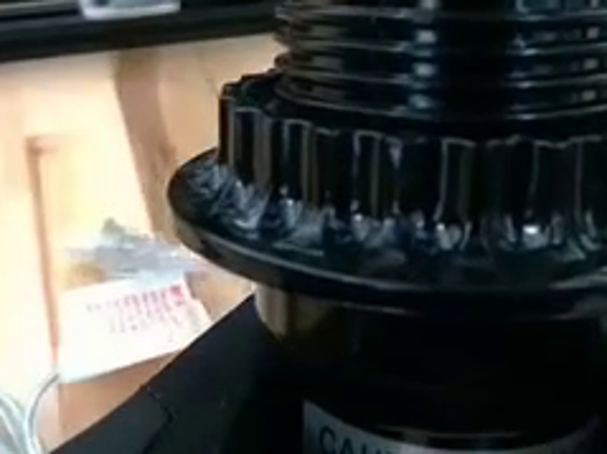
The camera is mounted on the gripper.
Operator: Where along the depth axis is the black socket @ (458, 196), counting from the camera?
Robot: 2.6 inches
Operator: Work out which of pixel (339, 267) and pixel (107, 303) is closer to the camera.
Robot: pixel (339, 267)
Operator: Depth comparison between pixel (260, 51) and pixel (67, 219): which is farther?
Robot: pixel (260, 51)
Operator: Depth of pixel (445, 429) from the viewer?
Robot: 2.9 inches
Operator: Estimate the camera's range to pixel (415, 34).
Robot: 2.7 inches
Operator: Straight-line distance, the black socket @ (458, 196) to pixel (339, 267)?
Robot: 0.4 inches
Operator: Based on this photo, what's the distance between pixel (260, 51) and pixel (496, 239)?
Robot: 15.5 inches
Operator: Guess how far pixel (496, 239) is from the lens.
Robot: 2.6 inches
